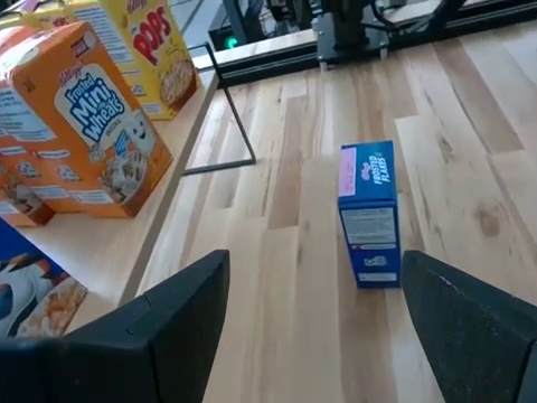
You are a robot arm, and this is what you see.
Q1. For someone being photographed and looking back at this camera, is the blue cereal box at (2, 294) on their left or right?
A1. right

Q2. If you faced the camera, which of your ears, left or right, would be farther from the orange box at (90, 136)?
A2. left

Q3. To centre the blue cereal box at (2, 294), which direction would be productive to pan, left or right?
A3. left

